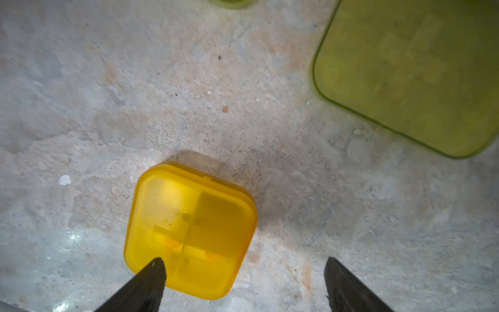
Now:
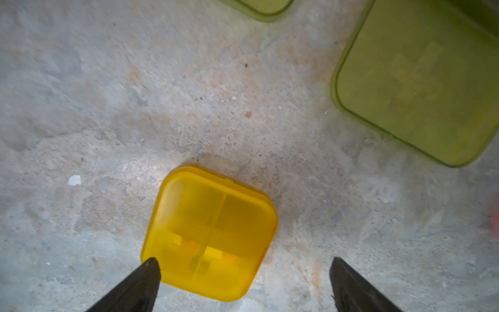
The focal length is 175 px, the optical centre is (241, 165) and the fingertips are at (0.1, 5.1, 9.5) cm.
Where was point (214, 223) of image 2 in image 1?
[192, 220]
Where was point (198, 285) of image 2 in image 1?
[182, 282]
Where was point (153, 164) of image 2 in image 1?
[135, 162]
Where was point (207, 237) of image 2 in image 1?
[185, 235]
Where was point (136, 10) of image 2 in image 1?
[106, 9]
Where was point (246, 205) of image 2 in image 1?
[223, 202]
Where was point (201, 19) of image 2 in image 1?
[170, 13]
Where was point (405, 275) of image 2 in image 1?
[407, 278]
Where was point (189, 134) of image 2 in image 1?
[167, 132]
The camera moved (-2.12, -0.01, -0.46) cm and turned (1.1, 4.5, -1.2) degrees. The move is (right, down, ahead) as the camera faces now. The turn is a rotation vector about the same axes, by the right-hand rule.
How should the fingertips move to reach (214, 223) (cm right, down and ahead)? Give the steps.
In image 1: (192, 220)
Lens distortion: small
Without the rotation = (192, 220) rotated by (-1.1, -4.5, 1.2) degrees = (175, 224)
Shift in x = 175 - 214 = -39 px
Pixels from centre = 175 - 241 = -66 px
Depth = (focal length * move right - pixels from centre * move ahead) / shift = (175 * (-2.12) - (-66) * (-0.46)) / (-39) = (-371 - 30.36) / (-39) = -401.36 / (-39) = 10.3 cm
Right of the camera ≈ -1.6 cm
Down from the camera ≈ 3.2 cm
From the fingertips = (right, down, depth) - fingertips = (-1.6, 3.2, 10.3) - (0.1, 5.1, 9.5) = (-1.7, -1.9, 0.8) cm
Between the fingers? no
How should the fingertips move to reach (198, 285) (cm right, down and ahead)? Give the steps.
In image 1: (182, 282)
Lens distortion: small
Without the rotation = (182, 282) rotated by (-1.1, -4.5, 1.2) degrees = (163, 289)
Shift in x = 163 - 198 = -35 px
Pixels from centre = 163 - 241 = -78 px
Depth = (focal length * move right - pixels from centre * move ahead) / shift = (175 * (-2.12) - (-78) * (-0.46)) / (-35) = (-371 - 35.88) / (-35) = -406.88 / (-35) = 11.6 cm
Right of the camera ≈ -2.8 cm
Down from the camera ≈ 7.4 cm
From the fingertips = (right, down, depth) - fingertips = (-2.8, 7.4, 11.6) - (0.1, 5.1, 9.5) = (-2.9, 2.3, 2.1) cm
Between the fingers? no
